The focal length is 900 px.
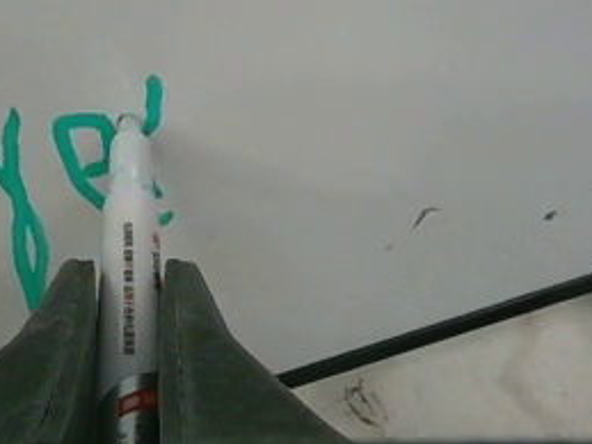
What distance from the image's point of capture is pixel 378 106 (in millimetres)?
198

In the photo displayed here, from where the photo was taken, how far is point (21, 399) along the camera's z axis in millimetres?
90

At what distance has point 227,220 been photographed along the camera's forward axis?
204 millimetres

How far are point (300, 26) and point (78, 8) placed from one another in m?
0.045

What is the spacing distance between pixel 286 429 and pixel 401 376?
0.568 ft

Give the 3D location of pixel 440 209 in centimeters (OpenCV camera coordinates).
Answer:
(3.3, -0.3, 21.6)

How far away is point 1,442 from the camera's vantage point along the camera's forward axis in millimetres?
77

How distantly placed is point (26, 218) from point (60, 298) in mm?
76

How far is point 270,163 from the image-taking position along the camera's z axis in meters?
0.199

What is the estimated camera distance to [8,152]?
0.603 feet

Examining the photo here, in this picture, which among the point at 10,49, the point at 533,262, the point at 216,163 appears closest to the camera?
the point at 10,49

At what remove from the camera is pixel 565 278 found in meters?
0.235

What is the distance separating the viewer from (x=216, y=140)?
0.634ft

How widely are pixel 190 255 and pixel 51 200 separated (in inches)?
1.37

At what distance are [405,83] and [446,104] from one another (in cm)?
1.1

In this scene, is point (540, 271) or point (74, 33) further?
point (540, 271)

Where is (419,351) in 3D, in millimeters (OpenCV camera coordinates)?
(33, 35, 256)

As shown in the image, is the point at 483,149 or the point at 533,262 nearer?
the point at 483,149

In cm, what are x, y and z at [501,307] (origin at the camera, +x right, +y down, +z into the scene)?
(5.1, 2.1, 23.6)

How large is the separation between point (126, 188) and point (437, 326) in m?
0.106

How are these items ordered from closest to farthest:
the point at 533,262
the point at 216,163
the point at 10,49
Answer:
the point at 10,49
the point at 216,163
the point at 533,262

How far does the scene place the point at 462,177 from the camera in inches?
8.35

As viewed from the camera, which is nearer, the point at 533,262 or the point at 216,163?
the point at 216,163
